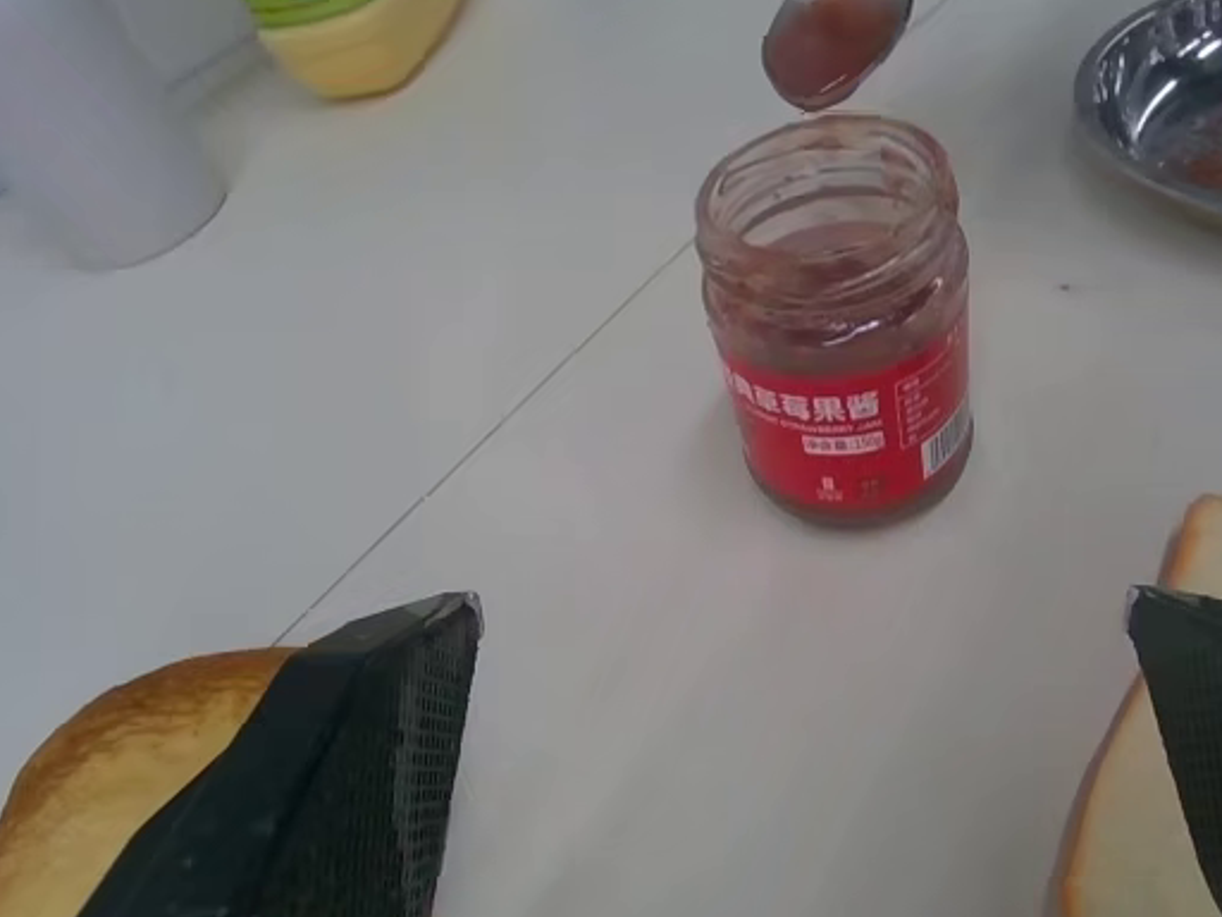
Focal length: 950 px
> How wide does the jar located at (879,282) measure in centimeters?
5.2 cm
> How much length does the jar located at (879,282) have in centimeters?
8.9 cm
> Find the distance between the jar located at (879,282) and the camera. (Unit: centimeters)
17.7 cm
